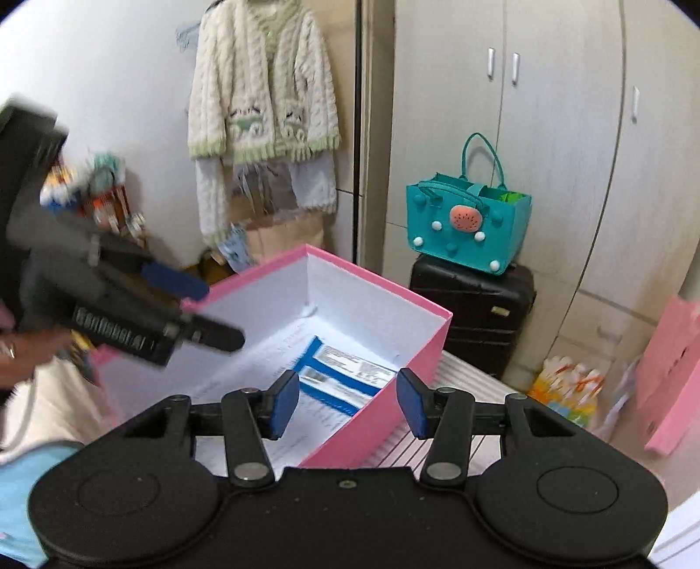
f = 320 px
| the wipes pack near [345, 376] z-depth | 13.7 in |
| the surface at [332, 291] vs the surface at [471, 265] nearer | the surface at [332, 291] |
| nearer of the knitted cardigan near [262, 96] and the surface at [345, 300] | the surface at [345, 300] |
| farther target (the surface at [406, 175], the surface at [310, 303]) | the surface at [406, 175] |
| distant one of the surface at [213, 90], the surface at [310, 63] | the surface at [310, 63] |
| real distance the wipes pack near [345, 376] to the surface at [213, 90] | 37.0 in |
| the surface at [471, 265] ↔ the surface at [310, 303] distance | 21.6 in |
